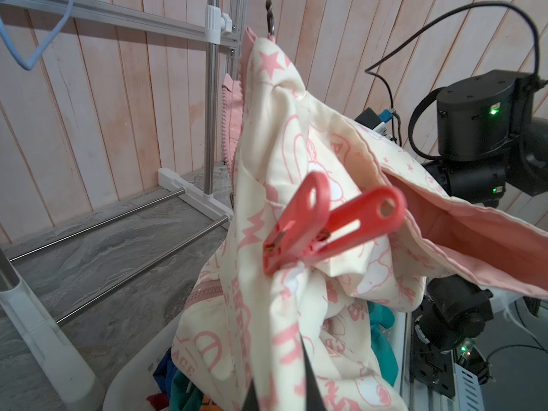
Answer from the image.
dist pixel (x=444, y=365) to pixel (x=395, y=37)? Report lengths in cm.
67.8 centimetres
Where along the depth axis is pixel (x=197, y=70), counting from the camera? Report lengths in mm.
691 millimetres
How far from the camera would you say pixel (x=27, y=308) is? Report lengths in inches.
12.8 inches
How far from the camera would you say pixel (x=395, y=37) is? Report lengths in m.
0.563 metres
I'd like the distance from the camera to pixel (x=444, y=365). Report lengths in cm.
39.3 centimetres
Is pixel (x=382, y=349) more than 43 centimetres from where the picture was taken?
No
